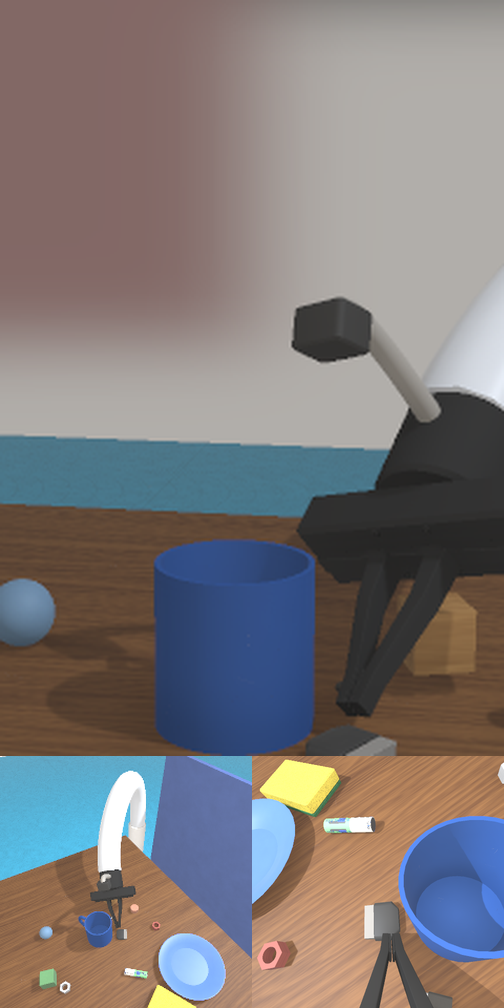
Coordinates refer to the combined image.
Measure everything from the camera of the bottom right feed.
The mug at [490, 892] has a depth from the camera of 174 mm.
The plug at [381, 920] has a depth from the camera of 185 mm.
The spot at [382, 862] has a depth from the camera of 222 mm.
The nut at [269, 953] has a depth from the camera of 208 mm.
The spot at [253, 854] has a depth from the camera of 282 mm.
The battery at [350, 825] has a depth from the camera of 236 mm.
